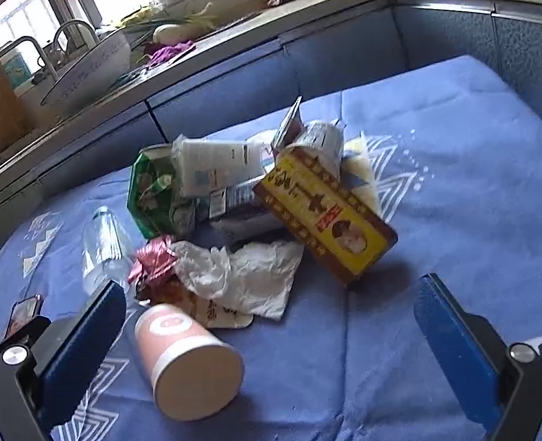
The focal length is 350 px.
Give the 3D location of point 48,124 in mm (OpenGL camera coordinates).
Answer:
(-857, 346, -1099)

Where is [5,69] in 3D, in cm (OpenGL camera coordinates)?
(-105.5, 56.3, -98.0)

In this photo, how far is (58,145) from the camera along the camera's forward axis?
77.3cm

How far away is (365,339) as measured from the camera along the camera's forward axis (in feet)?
0.79

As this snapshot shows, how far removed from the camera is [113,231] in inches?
14.93

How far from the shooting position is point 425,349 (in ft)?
0.71

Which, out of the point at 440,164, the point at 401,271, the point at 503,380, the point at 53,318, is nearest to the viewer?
the point at 503,380

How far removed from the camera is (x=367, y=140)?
1.283ft

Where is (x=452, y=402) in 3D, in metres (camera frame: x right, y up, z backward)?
(0.116, -0.120, -0.181)

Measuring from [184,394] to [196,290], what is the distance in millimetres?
105

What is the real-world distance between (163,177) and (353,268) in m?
0.24

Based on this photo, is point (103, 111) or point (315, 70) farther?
point (315, 70)

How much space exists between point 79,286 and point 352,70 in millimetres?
873

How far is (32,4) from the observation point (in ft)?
3.52

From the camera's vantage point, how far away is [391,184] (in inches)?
13.07

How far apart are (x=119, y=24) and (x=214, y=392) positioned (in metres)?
1.34

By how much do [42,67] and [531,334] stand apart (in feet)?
5.19

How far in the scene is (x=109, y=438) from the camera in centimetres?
24.9

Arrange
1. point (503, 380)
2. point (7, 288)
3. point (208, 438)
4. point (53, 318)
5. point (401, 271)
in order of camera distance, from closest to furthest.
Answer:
point (503, 380), point (208, 438), point (401, 271), point (53, 318), point (7, 288)

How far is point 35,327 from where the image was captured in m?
0.17

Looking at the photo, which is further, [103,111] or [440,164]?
[103,111]

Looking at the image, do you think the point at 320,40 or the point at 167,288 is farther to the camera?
the point at 320,40

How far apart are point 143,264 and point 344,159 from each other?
24.3 cm
